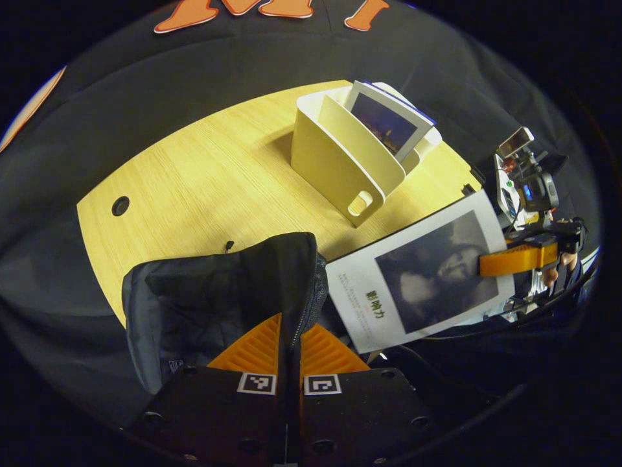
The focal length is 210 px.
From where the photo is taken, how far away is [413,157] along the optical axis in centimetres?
38.0

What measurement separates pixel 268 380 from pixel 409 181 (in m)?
0.60

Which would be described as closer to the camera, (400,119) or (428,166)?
(400,119)

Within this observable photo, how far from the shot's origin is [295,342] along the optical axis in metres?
0.10

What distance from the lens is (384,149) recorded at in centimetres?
31.9

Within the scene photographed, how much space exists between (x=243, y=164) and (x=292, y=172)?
11.3 cm

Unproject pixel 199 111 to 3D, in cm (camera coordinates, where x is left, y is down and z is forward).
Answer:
(29.1, -38.4, 41.3)

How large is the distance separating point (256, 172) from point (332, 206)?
18.6 cm

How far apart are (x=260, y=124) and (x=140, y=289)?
0.52m

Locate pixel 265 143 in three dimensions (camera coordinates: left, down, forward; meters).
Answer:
(0.106, -0.255, 0.461)

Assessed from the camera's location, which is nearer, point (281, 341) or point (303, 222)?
point (281, 341)

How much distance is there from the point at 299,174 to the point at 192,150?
0.911 ft

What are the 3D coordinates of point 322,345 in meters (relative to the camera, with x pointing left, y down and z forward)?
(-0.008, 0.070, 0.099)

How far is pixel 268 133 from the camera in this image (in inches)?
18.65

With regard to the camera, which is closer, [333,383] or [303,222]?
[333,383]

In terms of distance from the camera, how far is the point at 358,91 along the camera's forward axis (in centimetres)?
29.0

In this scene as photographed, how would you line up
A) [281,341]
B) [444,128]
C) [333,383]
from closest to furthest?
[333,383], [281,341], [444,128]

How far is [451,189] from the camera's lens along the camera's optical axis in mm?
578

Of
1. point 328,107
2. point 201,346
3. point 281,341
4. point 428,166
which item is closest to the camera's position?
point 281,341

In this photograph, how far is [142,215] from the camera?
0.34 meters

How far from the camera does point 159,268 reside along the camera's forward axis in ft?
0.88

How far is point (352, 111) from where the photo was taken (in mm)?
338

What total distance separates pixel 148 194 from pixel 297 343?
18.62 inches
